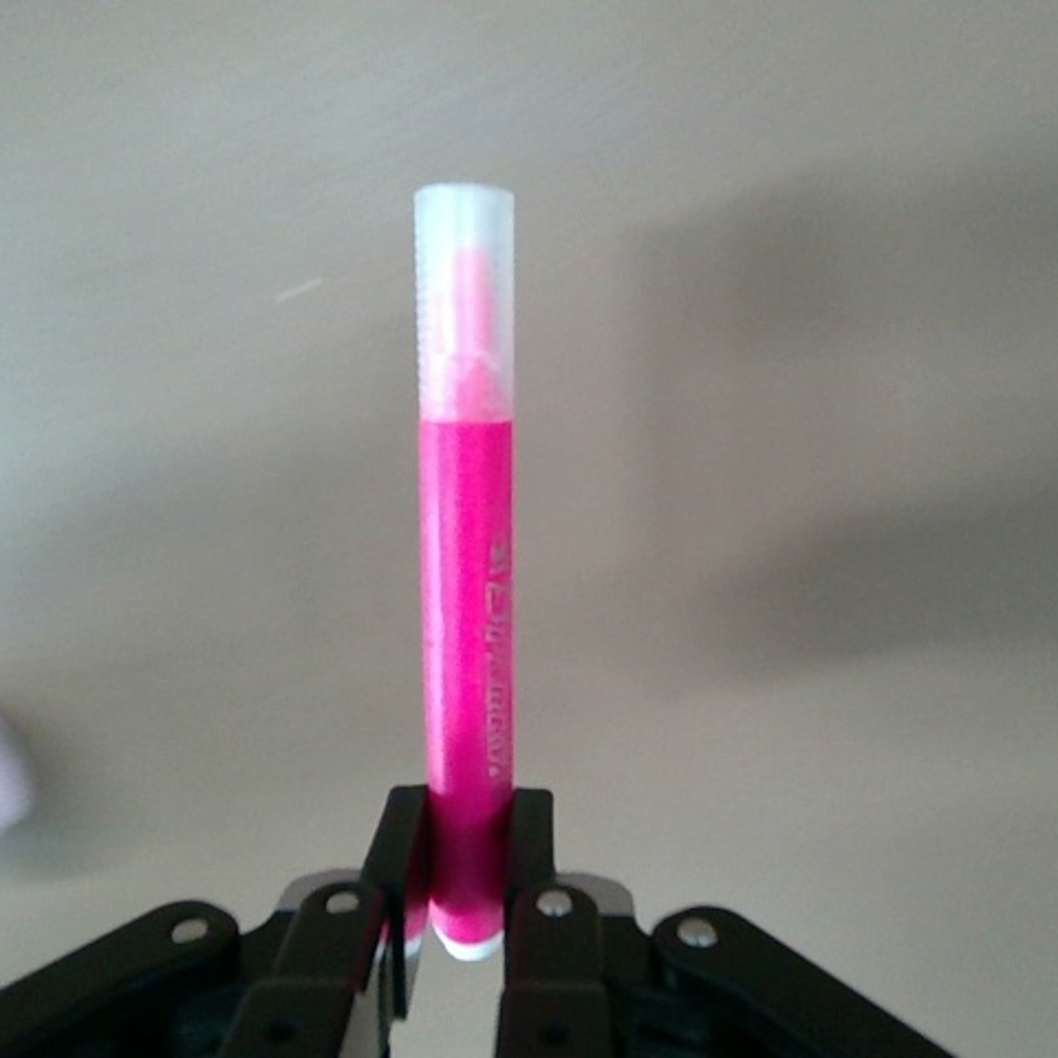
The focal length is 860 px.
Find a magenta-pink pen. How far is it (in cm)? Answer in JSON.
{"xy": [461, 219], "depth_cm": 12.4}
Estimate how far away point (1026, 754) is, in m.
0.244
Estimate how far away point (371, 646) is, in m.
0.281
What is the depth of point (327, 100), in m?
0.217
